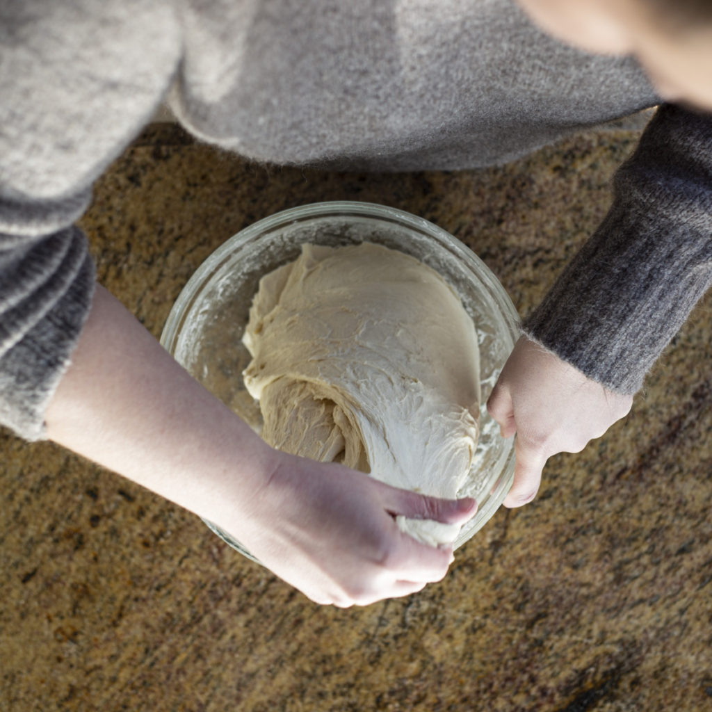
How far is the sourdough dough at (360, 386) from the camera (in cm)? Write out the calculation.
Edges: (375, 244), (377, 480)
Actual span ≈ 24.6 cm
Span in the image = √((377 - 375)² + (480 - 244)²) = 236 px
Focal length ≈ 600 px
Depth = focal length · actual span / span in the image = 600 · 24.6 / 236 = 62.5 cm
